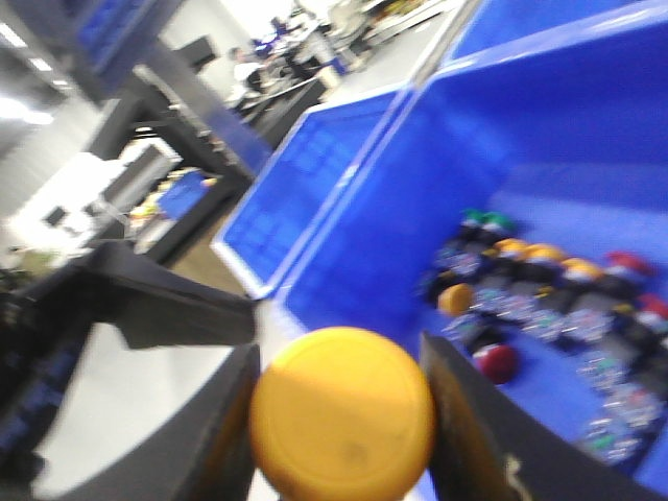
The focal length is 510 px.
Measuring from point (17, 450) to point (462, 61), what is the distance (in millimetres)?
510

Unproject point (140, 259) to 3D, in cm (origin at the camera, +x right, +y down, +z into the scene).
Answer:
(-7.8, 0.9, 21.2)

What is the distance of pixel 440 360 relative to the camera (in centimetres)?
10.0

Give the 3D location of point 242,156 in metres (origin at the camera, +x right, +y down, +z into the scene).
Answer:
(-0.176, -0.166, 1.030)

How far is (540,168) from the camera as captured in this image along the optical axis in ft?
1.947

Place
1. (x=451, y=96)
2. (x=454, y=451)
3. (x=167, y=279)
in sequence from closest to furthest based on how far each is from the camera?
(x=454, y=451), (x=167, y=279), (x=451, y=96)

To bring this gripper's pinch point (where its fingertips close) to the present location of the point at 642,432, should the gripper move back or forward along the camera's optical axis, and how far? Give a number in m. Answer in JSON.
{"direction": "forward", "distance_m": 0.213}

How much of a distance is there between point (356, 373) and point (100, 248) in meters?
0.155

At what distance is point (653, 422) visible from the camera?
0.329 meters

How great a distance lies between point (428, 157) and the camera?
1.945 ft

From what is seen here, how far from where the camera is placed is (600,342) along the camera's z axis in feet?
1.264

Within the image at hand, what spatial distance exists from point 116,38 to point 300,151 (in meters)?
0.365

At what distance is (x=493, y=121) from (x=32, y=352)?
515 mm

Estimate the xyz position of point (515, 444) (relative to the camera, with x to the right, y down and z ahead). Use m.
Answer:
(0.026, 0.029, 0.073)

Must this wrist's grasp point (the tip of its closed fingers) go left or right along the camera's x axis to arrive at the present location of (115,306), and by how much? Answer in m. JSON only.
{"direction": "left", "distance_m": 0.089}

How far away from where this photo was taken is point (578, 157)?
53.4 centimetres

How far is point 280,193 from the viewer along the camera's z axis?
3.292 feet

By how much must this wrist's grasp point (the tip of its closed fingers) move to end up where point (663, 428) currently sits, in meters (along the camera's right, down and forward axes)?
(0.206, 0.087, 0.209)

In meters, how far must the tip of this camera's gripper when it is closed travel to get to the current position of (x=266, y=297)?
0.499

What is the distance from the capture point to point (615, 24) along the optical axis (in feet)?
1.198

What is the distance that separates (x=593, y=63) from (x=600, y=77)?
0.016m

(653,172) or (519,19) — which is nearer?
(653,172)

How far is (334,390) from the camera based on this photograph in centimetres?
10.3

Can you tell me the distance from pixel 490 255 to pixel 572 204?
0.312 feet

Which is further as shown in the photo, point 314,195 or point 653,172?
point 314,195

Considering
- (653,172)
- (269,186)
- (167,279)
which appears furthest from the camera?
(269,186)

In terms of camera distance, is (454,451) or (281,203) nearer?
(454,451)
